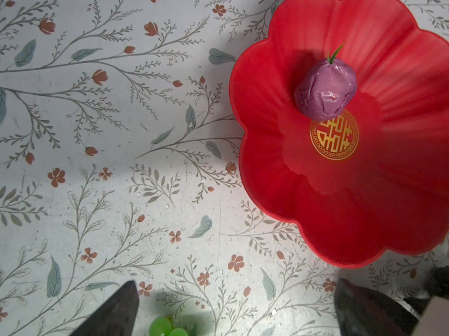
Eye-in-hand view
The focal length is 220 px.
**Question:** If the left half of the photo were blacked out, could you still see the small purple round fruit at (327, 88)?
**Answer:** Yes.

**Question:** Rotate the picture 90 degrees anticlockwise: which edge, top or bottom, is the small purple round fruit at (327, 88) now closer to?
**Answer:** Top.

